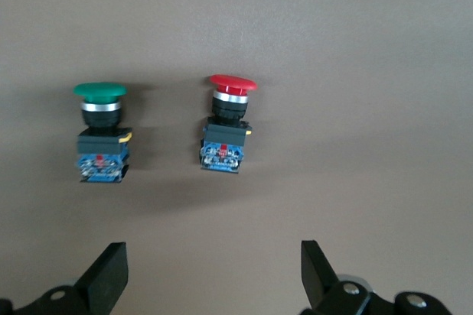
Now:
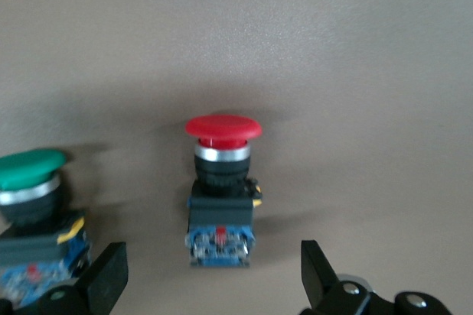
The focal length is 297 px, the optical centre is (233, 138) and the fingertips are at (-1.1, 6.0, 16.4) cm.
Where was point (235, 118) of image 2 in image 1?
[241, 78]
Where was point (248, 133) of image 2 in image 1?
[249, 86]
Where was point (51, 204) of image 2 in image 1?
[116, 117]
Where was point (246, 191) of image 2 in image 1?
[242, 126]
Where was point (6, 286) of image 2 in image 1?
[81, 166]
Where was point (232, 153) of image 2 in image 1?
[238, 97]
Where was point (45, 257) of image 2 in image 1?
[109, 151]
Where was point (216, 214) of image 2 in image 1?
[222, 136]
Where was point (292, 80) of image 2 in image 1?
[279, 60]
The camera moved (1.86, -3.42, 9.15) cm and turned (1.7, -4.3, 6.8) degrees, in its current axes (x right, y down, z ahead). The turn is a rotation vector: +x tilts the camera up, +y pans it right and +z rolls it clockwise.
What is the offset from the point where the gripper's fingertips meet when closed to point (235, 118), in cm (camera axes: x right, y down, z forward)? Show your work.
Same point in image 1: (241, 78)
Lens distortion: small
With the camera's turn undone = (241, 78) rotated by (-1.7, 4.3, -6.8) degrees = (257, 85)
Parallax in y = 85 - 118 = -33 px
Pixels from centre = 85 - 138 = -53 px
Depth = (focal length · move down - pixels from centre · move ahead) / parallax = (297 · (-3.42) - (-53) · 9.15) / (-33) = (-1015.74 - (-484.95)) / (-33) = -530.79 / (-33) = 16.1 cm
Right of the camera = (x - centre x) · depth / focal length = (235 - 233) · 16.1 / 297 = 0.1 cm
Down from the camera = (y - centre y) · depth / focal length = (118 - 138) · 16.1 / 297 = -1.1 cm
From the fingertips = (right, down, depth) - fingertips = (0.1, -1.1, 16.1) - (-1.1, 6.0, 16.4) = (1.2, -7.1, -0.3) cm
Between the fingers? no
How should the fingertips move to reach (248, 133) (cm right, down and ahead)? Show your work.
Same point in image 1: (249, 86)
Lens distortion: small
With the camera's turn undone = (249, 86) rotated by (-1.7, 4.3, -6.8) degrees = (266, 92)
Parallax in y = 92 - 133 = -41 px
Pixels from centre = 92 - 138 = -46 px
Depth = (focal length · move down - pixels from centre · move ahead) / parallax = (297 · (-3.42) - (-46) · 9.15) / (-41) = (-1015.74 - (-420.9)) / (-41) = -594.84 / (-41) = 14.5 cm
Right of the camera = (x - centre x) · depth / focal length = (248 - 233) · 14.5 / 297 = 0.7 cm
Down from the camera = (y - centre y) · depth / focal length = (133 - 138) · 14.5 / 297 = -0.2 cm
From the fingertips = (right, down, depth) - fingertips = (0.7, -0.2, 14.5) - (-1.1, 6.0, 16.4) = (1.8, -6.2, -1.9) cm
Between the fingers? no
